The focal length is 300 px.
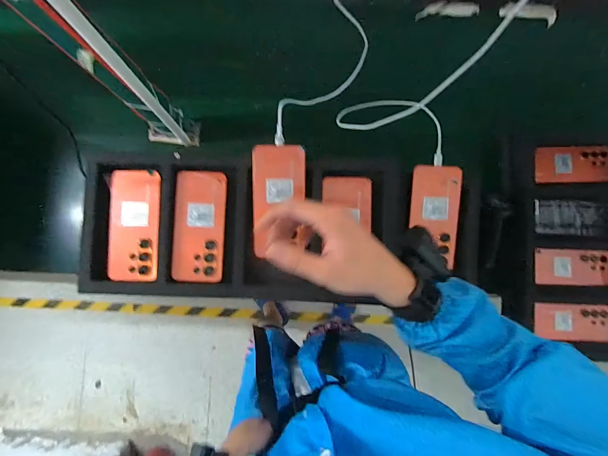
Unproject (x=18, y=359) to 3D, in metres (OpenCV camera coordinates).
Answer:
(-1.388, 0.639, 1.476)

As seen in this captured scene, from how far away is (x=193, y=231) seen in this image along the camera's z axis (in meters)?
0.477

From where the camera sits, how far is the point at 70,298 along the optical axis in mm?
1503

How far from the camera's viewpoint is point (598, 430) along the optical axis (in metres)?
0.245

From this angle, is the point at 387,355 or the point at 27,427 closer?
the point at 387,355

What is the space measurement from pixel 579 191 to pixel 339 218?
2.236ft

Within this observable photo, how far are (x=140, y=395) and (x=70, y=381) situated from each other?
1.143 ft

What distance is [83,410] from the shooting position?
4.582 ft

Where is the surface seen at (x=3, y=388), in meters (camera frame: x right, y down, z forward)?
(-1.420, 0.759, 1.436)

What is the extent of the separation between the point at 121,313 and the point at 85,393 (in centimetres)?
38.4

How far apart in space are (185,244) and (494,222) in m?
0.689

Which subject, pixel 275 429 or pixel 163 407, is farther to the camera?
pixel 163 407

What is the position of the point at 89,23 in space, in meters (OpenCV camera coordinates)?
(-0.282, -0.268, 0.399)

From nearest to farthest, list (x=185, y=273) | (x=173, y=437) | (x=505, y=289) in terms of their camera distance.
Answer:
(x=185, y=273), (x=505, y=289), (x=173, y=437)

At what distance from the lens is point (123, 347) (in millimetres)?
1450

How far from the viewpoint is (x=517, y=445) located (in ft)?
0.823

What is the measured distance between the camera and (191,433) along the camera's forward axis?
1.340 m

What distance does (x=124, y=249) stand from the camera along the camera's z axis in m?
0.480

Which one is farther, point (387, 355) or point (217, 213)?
point (387, 355)

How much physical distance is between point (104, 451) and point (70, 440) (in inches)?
7.83

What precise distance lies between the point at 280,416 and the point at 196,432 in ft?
3.682

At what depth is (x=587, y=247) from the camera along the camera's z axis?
64.8 centimetres

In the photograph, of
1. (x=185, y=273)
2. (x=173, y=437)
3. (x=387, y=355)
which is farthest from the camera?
(x=173, y=437)
